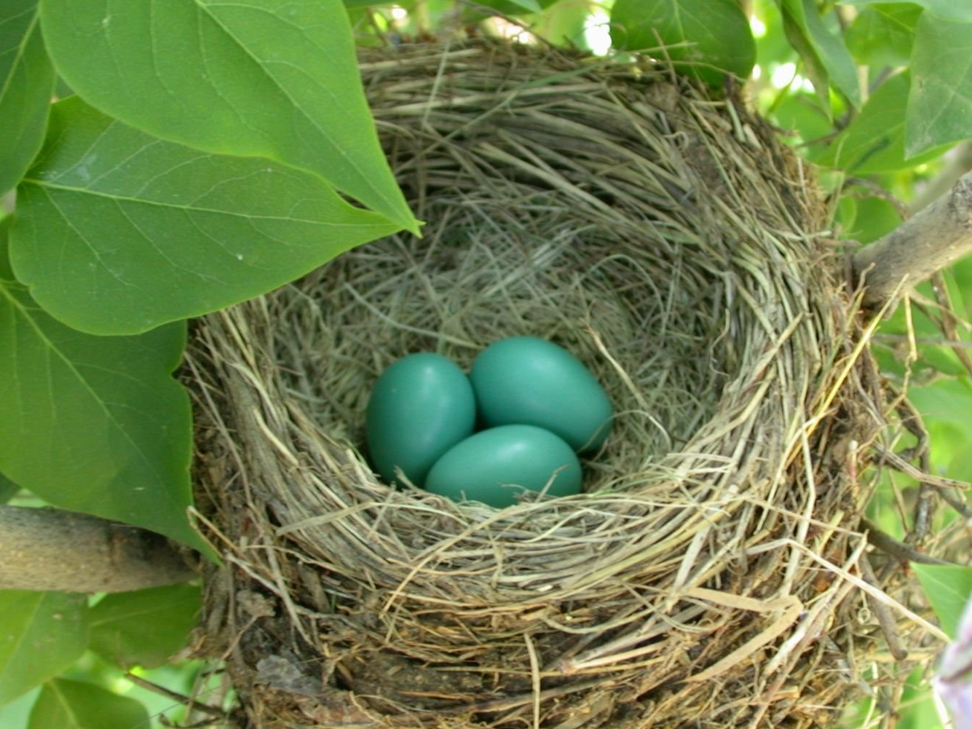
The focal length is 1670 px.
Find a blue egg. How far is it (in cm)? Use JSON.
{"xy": [506, 467], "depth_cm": 33.9}
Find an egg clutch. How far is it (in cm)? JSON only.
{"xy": [504, 411], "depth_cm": 36.3}
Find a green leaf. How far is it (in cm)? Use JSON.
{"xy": [166, 225], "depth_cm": 22.8}
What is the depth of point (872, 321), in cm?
29.0
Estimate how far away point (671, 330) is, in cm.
35.7
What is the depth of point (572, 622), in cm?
27.8
